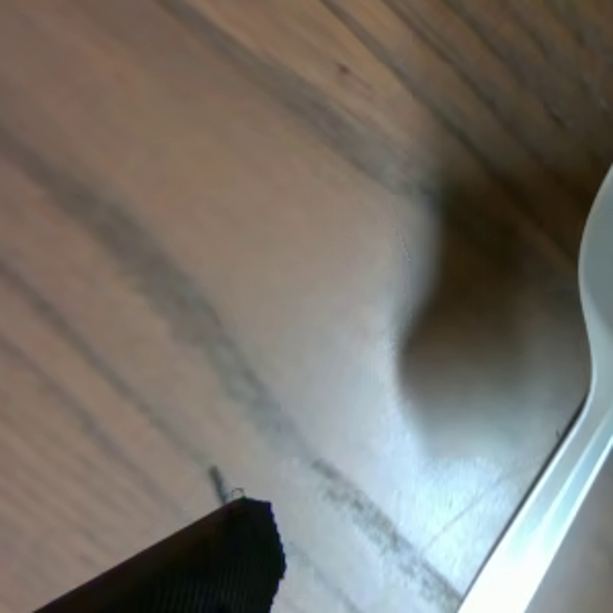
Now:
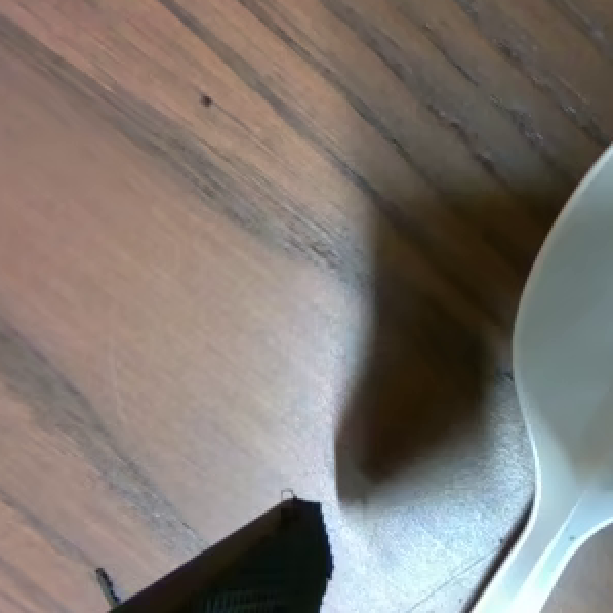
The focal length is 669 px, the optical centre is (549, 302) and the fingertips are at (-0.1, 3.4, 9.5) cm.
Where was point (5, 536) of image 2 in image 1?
[135, 439]
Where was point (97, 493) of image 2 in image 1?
[217, 399]
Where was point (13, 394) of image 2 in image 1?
[157, 313]
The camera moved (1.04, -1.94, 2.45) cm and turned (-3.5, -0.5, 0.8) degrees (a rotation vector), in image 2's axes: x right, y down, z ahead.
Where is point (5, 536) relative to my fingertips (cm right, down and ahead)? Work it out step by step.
Match in image 1: (135, 439)
Lens distortion: small
Corrected for the turn = (135, 439) rotated by (3.5, 0.5, -0.8) degrees = (149, 402)
Shift in x = 149 − 5 = 144 px
Pixels from centre = 149 − 549 = -400 px
Depth = (focal length × move right − pixels from centre × move ahead) / shift = (669 × 1.04 − (-400) × 2.45) / 144 = (695.76 − (-980)) / 144 = 1675.76 / 144 = 11.6 cm
Right of the camera ≈ -9.6 cm
Down from the camera ≈ 4.1 cm
From the fingertips = (right, down, depth) − fingertips = (-9.6, 4.1, 11.6) − (-0.1, 3.4, 9.5) = (-9.5, 0.7, 2.1) cm
Between the fingers? no
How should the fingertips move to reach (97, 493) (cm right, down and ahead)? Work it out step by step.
Match in image 1: (217, 399)
Lens distortion: small
Corrected for the turn = (217, 399) rotated by (3.5, 0.5, -0.8) degrees = (228, 362)
Shift in x = 228 − 97 = 131 px
Pixels from centre = 228 − 549 = -321 px
Depth = (focal length × move right − pixels from centre × move ahead) / shift = (669 × 1.04 − (-321) × 2.45) / 131 = (695.76 − (-786.45)) / 131 = 1482.21 / 131 = 11.3 cm
Right of the camera = (x − centre x) × depth / focal length = (97 − 549) × 11.3 / 669 = -7.6 cm
Down from the camera = (y − centre y) × depth / focal length = (493 − 302) × 11.3 / 669 = 3.2 cm
From the fingertips = (right, down, depth) − fingertips = (-7.6, 3.2, 11.3) − (-0.1, 3.4, 9.5) = (-7.5, -0.2, 1.8) cm
Between the fingers? no
